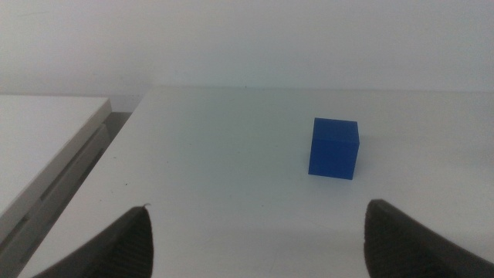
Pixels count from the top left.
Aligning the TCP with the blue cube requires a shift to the right.
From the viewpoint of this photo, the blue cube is 39 cm away.
